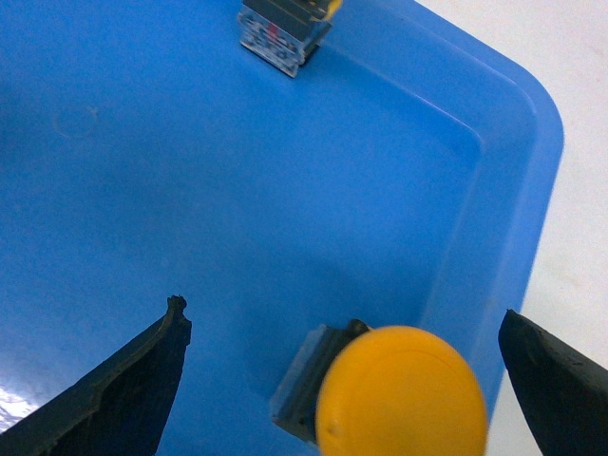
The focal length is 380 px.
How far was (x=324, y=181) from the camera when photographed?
0.174 m

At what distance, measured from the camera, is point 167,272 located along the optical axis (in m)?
0.146

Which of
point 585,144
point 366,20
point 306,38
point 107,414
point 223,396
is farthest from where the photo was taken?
point 585,144

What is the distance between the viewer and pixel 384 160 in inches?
7.29

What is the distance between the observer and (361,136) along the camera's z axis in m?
0.186

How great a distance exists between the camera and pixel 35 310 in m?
0.132

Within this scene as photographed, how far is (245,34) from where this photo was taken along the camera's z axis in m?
0.176

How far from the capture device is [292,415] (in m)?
0.109

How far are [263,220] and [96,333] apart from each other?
7.4 cm

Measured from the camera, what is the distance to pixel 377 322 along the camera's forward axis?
0.522 feet

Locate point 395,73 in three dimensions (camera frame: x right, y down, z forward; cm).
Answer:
(4.5, -8.6, 19.6)

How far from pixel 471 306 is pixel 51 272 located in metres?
0.156

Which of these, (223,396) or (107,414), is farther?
(223,396)

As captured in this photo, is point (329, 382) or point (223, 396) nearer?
point (329, 382)

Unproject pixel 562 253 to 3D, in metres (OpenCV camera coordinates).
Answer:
(0.131, 0.007, 0.193)

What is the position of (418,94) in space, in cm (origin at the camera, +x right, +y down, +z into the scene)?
(5.8, -7.6, 19.9)

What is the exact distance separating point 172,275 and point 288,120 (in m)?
0.089

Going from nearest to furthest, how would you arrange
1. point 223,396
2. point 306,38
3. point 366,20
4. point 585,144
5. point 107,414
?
point 107,414
point 223,396
point 306,38
point 366,20
point 585,144

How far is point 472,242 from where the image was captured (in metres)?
0.168

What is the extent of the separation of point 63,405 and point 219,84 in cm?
15.1

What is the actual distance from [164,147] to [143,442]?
0.118m

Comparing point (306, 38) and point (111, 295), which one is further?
point (306, 38)

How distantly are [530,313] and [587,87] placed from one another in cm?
16.0
